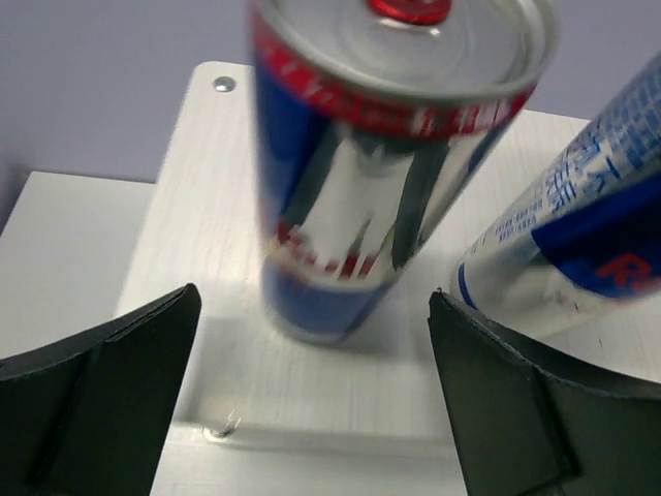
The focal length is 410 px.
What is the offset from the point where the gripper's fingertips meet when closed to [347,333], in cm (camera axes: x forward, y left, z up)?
(1.5, -1.3, -1.6)

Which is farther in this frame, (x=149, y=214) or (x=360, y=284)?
(x=149, y=214)

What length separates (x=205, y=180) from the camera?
20.3 centimetres

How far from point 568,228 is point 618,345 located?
0.374 feet

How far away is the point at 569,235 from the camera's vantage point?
11.8 centimetres

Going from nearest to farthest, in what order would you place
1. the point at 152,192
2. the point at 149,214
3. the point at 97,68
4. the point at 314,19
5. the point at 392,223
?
the point at 314,19 < the point at 392,223 < the point at 149,214 < the point at 97,68 < the point at 152,192

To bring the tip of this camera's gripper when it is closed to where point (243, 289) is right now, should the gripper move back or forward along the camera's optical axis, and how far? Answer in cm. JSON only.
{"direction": "forward", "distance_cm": 3.0}

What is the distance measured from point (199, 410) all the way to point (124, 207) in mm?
504

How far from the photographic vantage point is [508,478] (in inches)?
3.22

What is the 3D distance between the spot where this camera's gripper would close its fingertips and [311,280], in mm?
35

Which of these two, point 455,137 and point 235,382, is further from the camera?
point 235,382

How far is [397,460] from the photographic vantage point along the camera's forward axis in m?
0.471

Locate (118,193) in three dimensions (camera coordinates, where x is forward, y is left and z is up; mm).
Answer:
(587, 308, 83)

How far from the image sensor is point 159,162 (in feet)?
1.876

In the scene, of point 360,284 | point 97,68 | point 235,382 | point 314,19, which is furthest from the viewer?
point 97,68

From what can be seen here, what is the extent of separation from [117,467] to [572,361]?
4.20 inches

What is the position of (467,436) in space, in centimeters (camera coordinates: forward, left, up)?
(10.7, -3.7, -4.9)

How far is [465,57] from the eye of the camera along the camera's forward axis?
0.064 meters

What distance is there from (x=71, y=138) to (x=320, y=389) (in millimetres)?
541

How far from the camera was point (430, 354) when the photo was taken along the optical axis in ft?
0.584

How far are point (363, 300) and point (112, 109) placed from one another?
487 millimetres

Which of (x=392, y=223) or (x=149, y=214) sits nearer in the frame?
(x=392, y=223)

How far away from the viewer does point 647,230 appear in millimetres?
99

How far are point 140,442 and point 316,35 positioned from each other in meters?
0.108

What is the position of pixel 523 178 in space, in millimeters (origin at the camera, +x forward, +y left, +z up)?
(233, -113, 42)

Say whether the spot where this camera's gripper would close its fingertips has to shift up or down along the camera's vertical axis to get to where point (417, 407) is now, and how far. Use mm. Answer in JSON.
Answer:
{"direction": "down", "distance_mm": 47}

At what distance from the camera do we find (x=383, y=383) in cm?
17.0
